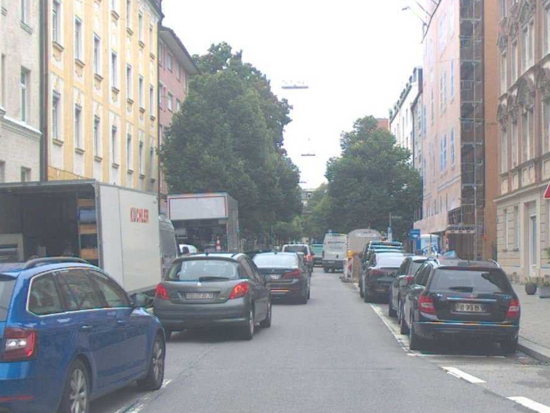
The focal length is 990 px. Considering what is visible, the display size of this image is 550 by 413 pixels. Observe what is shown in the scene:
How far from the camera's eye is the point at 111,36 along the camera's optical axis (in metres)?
53.4

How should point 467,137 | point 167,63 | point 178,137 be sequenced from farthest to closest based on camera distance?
point 167,63
point 178,137
point 467,137

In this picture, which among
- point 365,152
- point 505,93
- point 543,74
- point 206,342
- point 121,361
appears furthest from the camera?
point 365,152

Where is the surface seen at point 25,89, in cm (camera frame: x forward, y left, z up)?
(3931, 934, 418)

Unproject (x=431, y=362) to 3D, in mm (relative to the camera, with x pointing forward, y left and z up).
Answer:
(13884, -2211, -2106)

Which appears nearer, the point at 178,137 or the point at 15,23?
the point at 15,23

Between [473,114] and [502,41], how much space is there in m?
9.75

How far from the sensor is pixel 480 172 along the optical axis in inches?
2113

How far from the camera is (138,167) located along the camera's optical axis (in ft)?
197

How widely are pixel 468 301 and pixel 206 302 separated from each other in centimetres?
455

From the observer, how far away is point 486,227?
50.1 metres

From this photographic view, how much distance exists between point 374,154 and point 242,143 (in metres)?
15.3

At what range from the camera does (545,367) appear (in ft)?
43.7

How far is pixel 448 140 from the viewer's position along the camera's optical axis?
181 ft

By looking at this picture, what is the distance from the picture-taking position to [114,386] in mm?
9660

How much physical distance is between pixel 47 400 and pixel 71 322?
87 cm

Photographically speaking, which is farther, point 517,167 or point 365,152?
point 365,152

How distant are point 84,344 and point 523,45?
34.6 meters

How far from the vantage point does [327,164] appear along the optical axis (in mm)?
79653

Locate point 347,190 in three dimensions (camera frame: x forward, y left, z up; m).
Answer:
(75.89, -5.48, 1.15)

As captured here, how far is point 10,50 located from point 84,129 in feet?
35.0

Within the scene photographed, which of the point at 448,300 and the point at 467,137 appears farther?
the point at 467,137

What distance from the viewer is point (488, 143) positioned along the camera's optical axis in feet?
165
